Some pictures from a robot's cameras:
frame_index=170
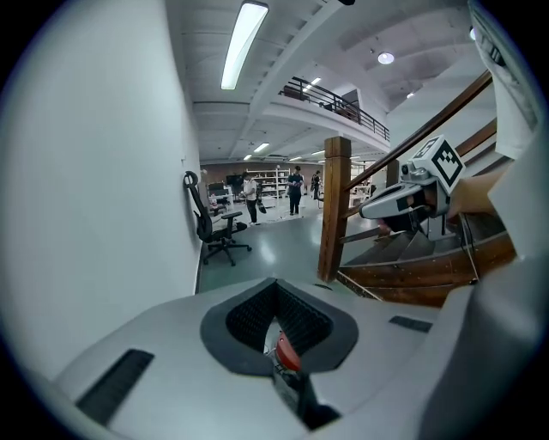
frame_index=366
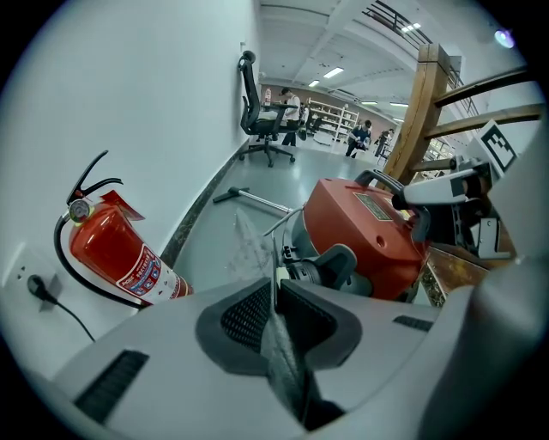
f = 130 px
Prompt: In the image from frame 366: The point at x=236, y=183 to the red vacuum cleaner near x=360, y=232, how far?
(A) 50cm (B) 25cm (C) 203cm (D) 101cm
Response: D

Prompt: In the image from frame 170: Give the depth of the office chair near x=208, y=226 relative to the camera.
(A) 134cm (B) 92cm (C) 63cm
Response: A

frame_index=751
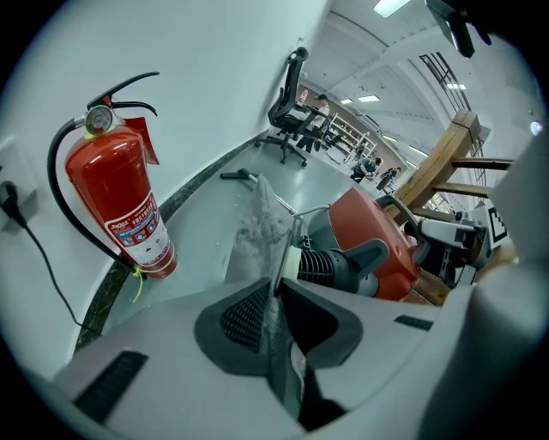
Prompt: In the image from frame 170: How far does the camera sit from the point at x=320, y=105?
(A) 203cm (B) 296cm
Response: B

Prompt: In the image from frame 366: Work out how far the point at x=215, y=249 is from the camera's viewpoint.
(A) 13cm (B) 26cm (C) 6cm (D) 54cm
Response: D

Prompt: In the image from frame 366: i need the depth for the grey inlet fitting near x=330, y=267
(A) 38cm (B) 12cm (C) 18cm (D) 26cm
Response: B

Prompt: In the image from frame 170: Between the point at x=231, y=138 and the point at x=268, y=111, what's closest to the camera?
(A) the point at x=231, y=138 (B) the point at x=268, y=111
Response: B

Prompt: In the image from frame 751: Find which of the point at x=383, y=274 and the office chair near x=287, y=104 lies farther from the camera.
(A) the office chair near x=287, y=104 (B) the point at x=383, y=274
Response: A

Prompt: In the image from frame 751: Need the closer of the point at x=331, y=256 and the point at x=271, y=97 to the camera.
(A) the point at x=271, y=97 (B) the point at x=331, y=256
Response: B

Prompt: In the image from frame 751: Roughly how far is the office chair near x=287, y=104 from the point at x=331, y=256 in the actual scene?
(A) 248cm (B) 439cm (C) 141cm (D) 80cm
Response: C

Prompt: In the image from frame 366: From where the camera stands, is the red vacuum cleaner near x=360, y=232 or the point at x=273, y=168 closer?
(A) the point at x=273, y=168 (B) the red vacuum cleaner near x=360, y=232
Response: B

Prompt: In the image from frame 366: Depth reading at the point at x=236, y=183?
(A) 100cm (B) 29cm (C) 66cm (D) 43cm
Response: A

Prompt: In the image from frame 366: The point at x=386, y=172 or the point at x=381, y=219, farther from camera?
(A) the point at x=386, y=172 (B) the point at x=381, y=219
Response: A

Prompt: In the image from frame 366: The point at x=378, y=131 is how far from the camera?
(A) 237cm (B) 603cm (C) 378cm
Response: C

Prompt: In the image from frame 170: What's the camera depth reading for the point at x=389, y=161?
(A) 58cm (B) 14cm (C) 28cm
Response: A

